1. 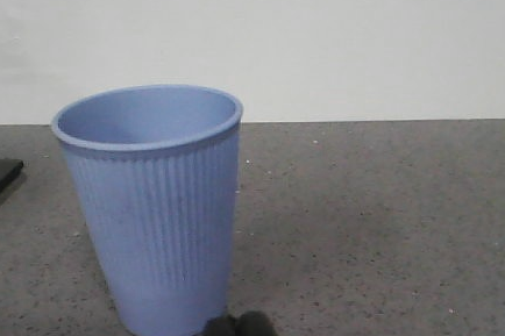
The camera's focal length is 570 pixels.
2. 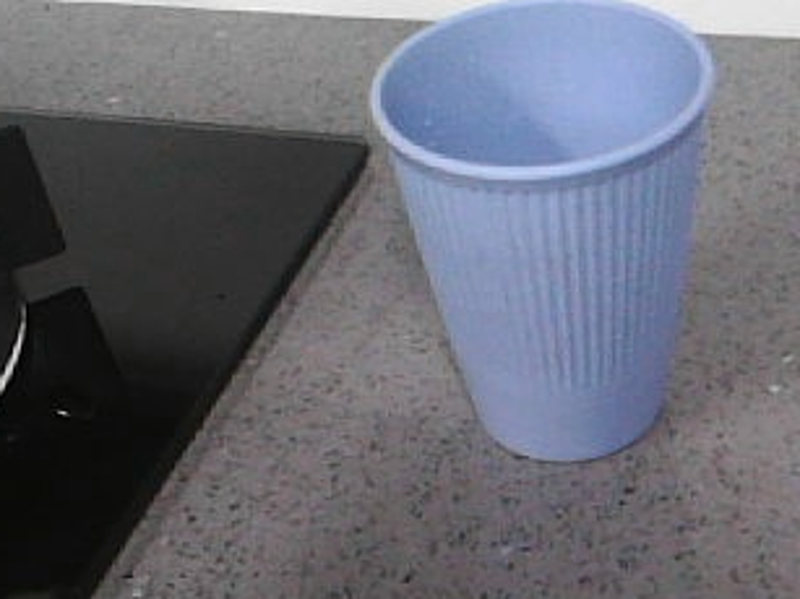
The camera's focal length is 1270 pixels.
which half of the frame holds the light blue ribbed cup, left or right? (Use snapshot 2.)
right
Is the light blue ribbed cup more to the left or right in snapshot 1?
left
